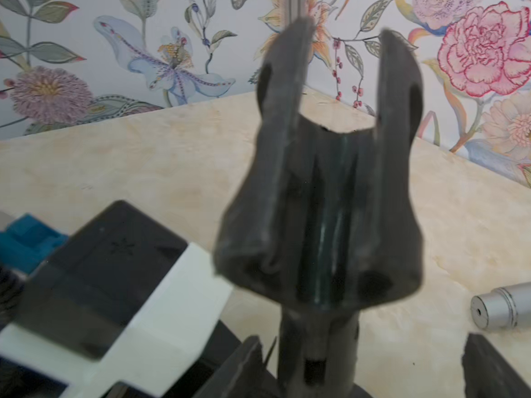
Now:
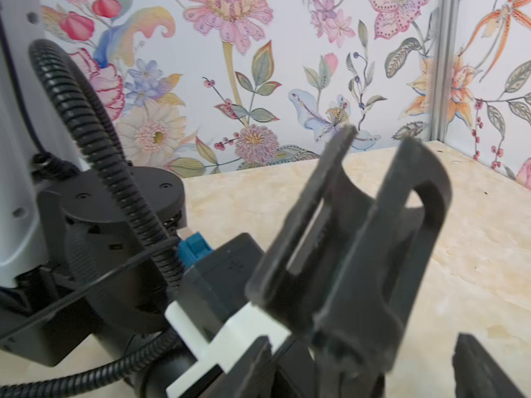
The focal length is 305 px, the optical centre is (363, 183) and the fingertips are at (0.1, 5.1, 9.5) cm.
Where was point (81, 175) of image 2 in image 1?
out of view
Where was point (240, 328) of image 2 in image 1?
[156, 324]
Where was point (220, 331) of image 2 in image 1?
[118, 339]
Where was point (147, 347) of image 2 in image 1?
out of view
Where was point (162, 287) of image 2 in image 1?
out of view
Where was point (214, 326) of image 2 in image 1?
[106, 335]
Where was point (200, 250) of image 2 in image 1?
[42, 239]
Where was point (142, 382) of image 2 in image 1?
out of view
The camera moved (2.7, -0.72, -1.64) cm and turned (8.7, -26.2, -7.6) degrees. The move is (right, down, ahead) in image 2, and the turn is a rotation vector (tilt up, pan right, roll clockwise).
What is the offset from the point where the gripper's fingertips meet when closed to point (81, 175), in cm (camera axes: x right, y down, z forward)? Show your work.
In image 1: out of view, so can't triangulate
Estimated depth: about 18.6 cm
Right of the camera = (x - centre x) * depth / focal length = (81 - 363) * 18.6 / 305 = -17.2 cm
Down from the camera = (y - centre y) * depth / focal length = (175 - 183) * 18.6 / 305 = -0.5 cm
From the fingertips = (right, down, depth) - fingertips = (-17.2, -0.5, 18.6) - (0.1, 5.1, 9.5) = (-17.3, -5.6, 9.1) cm
Between the fingers? no
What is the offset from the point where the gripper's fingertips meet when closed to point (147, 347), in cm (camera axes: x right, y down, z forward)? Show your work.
In image 1: out of view, so can't triangulate
Estimated depth: about 17.3 cm
Right of the camera: about -12.3 cm
Down from the camera: about 8.8 cm
From the fingertips = (right, down, depth) - fingertips = (-12.3, 8.8, 17.3) - (0.1, 5.1, 9.5) = (-12.4, 3.7, 7.8) cm
Between the fingers? no
